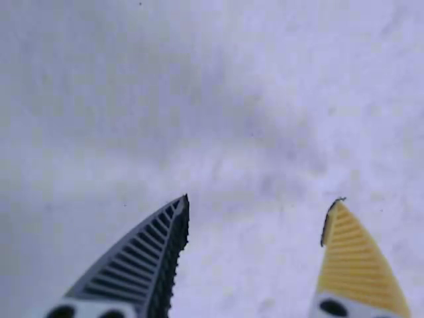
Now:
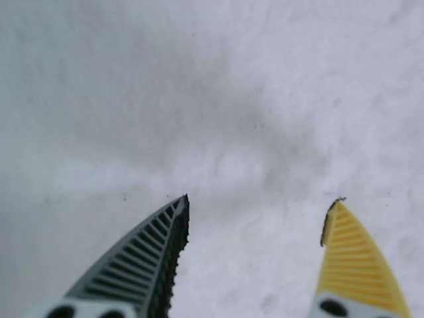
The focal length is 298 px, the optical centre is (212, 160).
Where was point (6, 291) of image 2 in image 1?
[7, 293]
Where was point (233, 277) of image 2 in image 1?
[232, 280]
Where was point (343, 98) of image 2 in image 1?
[339, 102]
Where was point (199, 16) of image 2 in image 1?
[198, 23]
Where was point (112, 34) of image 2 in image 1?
[114, 39]
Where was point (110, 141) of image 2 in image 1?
[111, 144]
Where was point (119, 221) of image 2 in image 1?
[119, 223]
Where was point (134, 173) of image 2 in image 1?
[134, 176]
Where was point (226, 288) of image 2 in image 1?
[225, 290]
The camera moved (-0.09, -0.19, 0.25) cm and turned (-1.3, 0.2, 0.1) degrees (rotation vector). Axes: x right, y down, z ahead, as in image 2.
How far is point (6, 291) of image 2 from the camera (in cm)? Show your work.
In image 1: (7, 293)
Lens distortion: small
With the camera's turn undone = (7, 293) rotated by (1.3, -0.2, -0.1) degrees = (8, 286)
Disparity in y = 286 − 291 = -5 px, too small to triangulate
Depth ≈ 14.8 cm
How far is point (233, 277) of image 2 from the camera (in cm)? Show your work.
In image 1: (232, 280)
Lens distortion: small
With the camera's turn undone = (232, 280) rotated by (1.3, -0.2, -0.1) degrees = (231, 272)
Disparity in y = 272 − 277 = -5 px, too small to triangulate
Depth ≈ 15.6 cm
